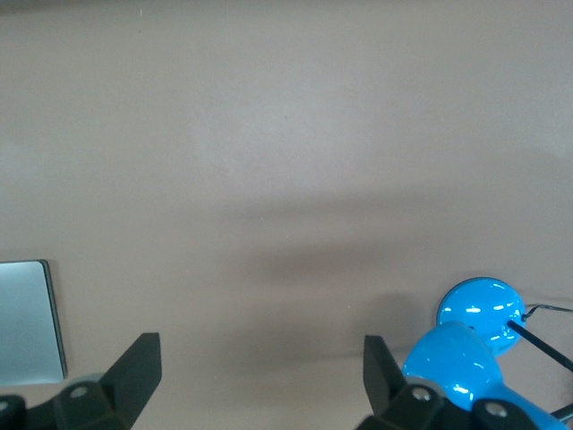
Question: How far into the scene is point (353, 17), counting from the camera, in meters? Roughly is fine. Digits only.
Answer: 0.50

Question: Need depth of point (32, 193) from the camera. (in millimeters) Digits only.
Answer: 542

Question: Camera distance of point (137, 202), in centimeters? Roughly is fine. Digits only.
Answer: 54

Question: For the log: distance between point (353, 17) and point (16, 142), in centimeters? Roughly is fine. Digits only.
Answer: 55

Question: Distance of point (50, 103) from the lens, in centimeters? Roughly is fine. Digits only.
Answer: 52

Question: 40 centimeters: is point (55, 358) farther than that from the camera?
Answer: yes

